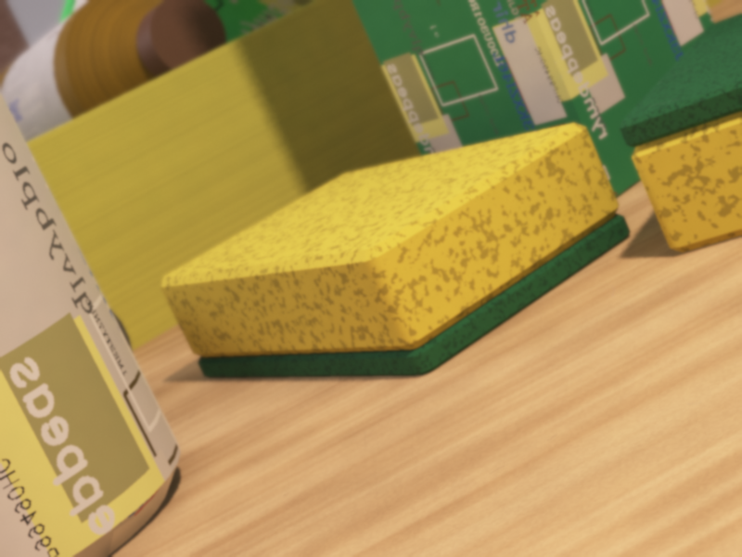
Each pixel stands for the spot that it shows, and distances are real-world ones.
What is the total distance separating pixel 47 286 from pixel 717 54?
0.16 metres

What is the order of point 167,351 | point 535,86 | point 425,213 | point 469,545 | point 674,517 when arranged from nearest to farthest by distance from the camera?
point 674,517 < point 469,545 < point 425,213 < point 535,86 < point 167,351

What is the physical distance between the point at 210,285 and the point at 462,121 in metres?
0.09

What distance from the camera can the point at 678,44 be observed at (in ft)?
1.44

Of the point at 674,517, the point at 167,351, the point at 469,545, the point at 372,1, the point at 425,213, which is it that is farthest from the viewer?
the point at 167,351

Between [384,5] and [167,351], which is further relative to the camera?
[167,351]

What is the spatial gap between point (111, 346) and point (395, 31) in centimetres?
15.3

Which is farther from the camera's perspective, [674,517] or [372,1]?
[372,1]

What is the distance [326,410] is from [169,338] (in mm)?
166

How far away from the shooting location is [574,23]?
0.41 m

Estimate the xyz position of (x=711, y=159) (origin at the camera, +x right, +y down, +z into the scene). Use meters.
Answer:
(0.072, -0.025, 0.329)

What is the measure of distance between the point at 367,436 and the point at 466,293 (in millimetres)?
46

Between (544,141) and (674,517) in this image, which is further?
(544,141)

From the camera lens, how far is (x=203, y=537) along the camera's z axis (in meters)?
0.30

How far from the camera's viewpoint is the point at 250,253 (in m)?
0.40

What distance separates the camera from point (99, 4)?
590mm

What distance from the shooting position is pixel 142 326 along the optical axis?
51.4cm

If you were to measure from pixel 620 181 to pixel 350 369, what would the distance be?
101 mm

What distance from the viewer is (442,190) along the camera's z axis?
0.36 m

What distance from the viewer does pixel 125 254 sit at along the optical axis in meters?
0.51

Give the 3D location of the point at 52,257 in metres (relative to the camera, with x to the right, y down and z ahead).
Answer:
(-0.065, -0.004, 0.319)

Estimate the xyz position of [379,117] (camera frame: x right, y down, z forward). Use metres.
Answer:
(0.003, -0.058, 0.569)

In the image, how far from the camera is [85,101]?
0.59 meters
